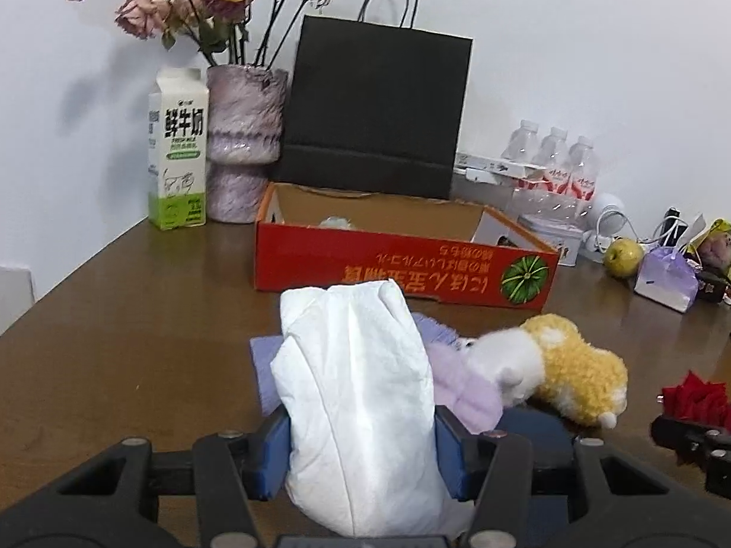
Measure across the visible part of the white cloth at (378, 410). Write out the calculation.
Actual span ≈ 4.6 cm
Endpoints: (291, 422), (433, 404)
Span in the image = sqrt((433 - 291)^2 + (422 - 404)^2) = 143 px
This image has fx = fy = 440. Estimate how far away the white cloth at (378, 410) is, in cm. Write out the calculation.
Depth = focal length * actual span / span in the image = 440 * 4.6 / 143 = 14.2 cm
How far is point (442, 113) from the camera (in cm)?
58.7
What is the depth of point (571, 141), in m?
0.721
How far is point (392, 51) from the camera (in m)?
0.553
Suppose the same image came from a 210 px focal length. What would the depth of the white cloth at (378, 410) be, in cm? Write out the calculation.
Depth = focal length * actual span / span in the image = 210 * 4.6 / 143 = 6.8 cm
